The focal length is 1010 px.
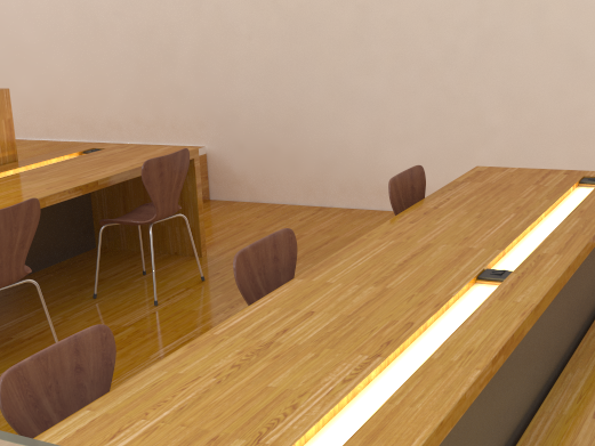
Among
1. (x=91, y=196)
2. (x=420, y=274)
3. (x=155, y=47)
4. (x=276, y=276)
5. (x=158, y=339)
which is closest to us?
(x=420, y=274)

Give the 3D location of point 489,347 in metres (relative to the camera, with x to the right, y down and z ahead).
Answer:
(0.47, 0.30, 2.44)

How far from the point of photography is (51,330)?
4.18m

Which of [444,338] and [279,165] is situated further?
[279,165]

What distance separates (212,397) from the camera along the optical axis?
225 cm

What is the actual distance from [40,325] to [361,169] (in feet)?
8.35

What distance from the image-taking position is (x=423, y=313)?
2708mm

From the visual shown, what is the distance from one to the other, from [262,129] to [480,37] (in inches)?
64.3

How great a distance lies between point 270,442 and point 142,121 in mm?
5418

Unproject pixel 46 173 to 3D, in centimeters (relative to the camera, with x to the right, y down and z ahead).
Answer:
(-122, -24, 502)

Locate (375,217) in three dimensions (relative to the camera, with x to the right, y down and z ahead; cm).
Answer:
(49, -4, 633)

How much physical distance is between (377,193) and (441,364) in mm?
4178

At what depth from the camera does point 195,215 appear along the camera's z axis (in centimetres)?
559

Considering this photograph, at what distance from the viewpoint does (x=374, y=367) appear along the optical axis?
7.74ft

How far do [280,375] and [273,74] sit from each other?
4489 millimetres

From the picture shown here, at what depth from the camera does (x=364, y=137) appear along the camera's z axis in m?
6.44

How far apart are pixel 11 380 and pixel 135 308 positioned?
8.52 feet

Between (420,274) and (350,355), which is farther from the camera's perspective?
(420,274)

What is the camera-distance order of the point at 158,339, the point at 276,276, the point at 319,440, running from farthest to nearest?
the point at 158,339, the point at 276,276, the point at 319,440

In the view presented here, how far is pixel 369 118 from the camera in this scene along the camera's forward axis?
6.39 meters

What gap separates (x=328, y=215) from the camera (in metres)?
6.45

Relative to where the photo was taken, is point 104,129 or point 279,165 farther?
point 104,129

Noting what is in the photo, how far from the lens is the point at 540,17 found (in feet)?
18.8
